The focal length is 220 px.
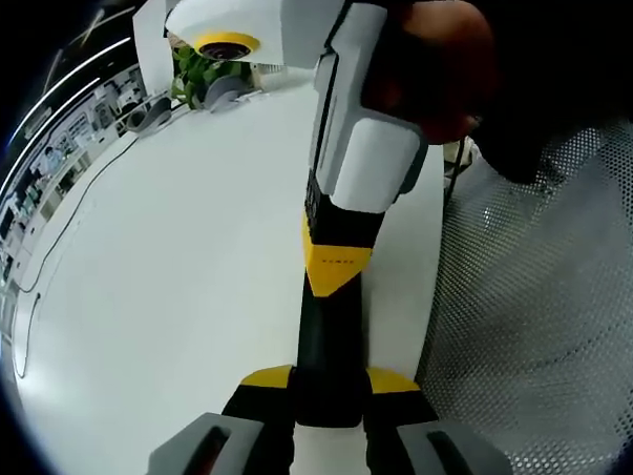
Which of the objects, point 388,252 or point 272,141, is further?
point 272,141

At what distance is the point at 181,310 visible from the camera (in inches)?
5.67

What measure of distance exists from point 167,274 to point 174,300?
29 mm

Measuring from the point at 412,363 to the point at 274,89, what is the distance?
64.0cm

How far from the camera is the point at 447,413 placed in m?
0.085

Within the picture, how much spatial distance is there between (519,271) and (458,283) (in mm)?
54

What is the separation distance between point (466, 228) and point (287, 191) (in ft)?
0.563

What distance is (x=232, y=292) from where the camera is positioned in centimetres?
15.2

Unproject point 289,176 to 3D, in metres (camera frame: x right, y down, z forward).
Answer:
(-0.030, -0.066, 0.232)

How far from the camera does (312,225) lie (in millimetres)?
86

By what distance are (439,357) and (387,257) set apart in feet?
0.275

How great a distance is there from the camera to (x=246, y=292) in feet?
0.498

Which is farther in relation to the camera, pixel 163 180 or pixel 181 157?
pixel 181 157

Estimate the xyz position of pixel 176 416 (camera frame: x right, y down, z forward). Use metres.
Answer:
(-0.102, 0.120, 0.092)

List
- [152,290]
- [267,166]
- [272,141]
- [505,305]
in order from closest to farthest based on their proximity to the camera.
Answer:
[505,305]
[152,290]
[267,166]
[272,141]

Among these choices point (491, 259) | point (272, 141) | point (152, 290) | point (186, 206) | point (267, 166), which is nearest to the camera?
point (491, 259)

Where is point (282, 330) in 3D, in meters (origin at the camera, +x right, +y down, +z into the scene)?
(-0.022, 0.060, 0.134)

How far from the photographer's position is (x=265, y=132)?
311 millimetres

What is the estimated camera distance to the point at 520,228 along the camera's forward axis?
103mm

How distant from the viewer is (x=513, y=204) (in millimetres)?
116

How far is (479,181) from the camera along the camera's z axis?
16.7cm

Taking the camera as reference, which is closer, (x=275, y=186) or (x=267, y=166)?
(x=275, y=186)

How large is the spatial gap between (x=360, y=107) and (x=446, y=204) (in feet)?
0.656
